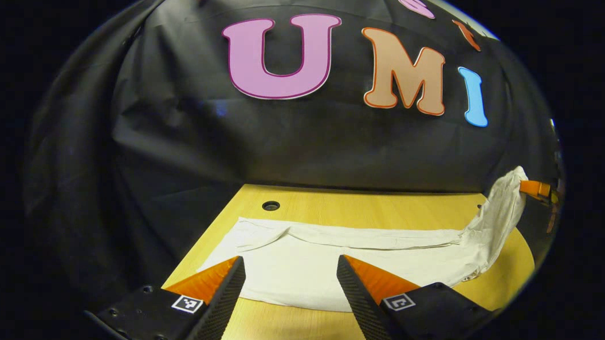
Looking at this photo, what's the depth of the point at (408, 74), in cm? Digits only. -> 39.0
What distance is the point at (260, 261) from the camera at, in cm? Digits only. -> 32.7
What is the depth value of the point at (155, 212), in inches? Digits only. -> 20.6
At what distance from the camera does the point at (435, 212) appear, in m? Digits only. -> 0.472
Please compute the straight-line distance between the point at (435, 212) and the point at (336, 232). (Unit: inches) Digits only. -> 14.3
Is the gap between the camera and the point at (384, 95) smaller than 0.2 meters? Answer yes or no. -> no
